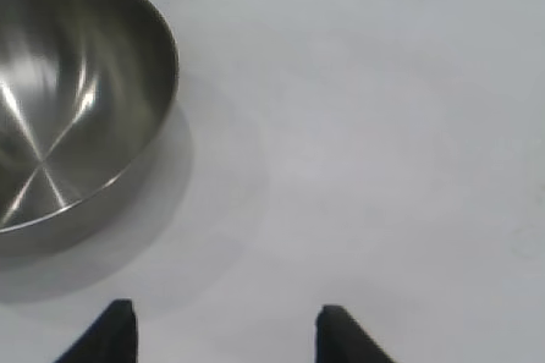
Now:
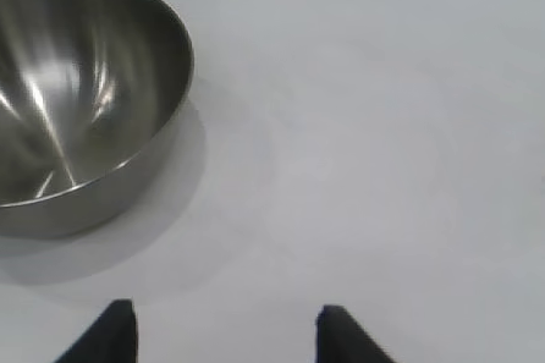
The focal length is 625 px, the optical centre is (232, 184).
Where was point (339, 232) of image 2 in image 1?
[335, 240]
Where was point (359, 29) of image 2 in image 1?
[349, 17]
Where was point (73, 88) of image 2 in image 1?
[50, 87]
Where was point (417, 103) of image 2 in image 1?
[410, 97]
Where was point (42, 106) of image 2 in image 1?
[15, 107]
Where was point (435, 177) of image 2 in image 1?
[432, 178]
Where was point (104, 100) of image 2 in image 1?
[85, 100]
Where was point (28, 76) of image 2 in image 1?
[0, 75]
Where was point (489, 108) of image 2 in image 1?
[484, 102]
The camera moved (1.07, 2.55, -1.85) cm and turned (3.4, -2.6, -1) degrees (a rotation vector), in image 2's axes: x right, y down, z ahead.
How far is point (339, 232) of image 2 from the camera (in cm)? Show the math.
Same point in image 1: (335, 240)
Lens distortion: small
With the camera's turn undone = (335, 240) rotated by (-3.4, 2.6, 1) degrees = (364, 280)
Parallax in y = 280 - 232 = 48 px
Pixels from centre = 280 - 184 = 96 px
Depth = (focal length * move down - pixels from centre * move ahead) / parallax = (625 * 2.55 - 96 * (-1.85)) / 48 = (1593.75 - (-177.6)) / 48 = 1771.35 / 48 = 36.9 cm
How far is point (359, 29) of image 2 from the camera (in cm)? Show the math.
Same point in image 1: (349, 17)
Lens distortion: small
With the camera's turn undone = (349, 17) rotated by (-3.4, 2.6, 1) degrees = (379, 57)
Parallax in y = 57 - 29 = 28 px
Pixels from centre = 57 - 184 = -127 px
Depth = (focal length * move down - pixels from centre * move ahead) / parallax = (625 * 2.55 - (-127) * (-1.85)) / 28 = (1593.75 - 234.95) / 28 = 1358.8 / 28 = 48.5 cm
